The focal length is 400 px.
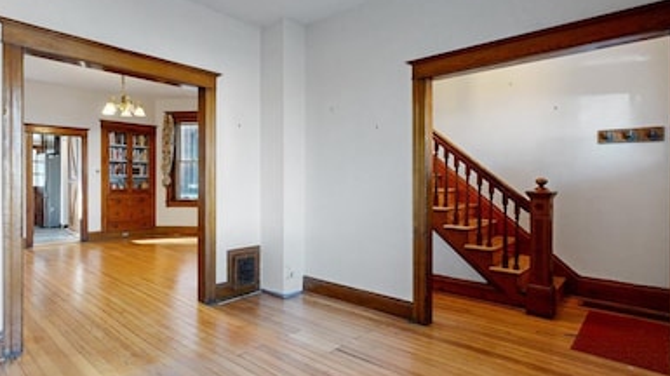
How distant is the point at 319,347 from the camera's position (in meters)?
2.83

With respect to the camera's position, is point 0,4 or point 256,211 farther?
point 256,211

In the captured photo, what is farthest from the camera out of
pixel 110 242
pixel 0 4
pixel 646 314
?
pixel 110 242

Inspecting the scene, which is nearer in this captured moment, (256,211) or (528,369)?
(528,369)

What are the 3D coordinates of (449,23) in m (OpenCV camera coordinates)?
(0.87, -1.30, 3.22)

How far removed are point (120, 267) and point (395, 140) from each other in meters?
3.89

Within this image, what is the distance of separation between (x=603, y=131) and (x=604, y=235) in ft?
3.47

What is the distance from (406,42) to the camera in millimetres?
3444

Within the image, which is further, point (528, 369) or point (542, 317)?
point (542, 317)

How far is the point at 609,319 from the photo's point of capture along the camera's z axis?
372 cm

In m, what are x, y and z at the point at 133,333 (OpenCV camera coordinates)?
(-1.55, 1.10, 2.85)

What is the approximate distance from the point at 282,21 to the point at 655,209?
4003mm

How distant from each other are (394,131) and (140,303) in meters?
2.81

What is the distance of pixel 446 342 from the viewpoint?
305 centimetres

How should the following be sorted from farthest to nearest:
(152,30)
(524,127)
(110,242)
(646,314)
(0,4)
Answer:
(110,242), (524,127), (646,314), (152,30), (0,4)

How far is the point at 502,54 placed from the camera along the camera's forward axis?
2977 mm

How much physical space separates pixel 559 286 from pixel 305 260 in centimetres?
248

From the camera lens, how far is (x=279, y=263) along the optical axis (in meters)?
3.99

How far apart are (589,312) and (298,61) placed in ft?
11.8

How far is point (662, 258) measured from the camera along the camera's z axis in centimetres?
410

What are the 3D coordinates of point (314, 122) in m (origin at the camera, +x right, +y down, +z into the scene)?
(-0.25, -0.68, 4.08)

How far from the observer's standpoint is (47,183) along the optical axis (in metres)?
8.74

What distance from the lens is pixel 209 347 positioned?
2.71m
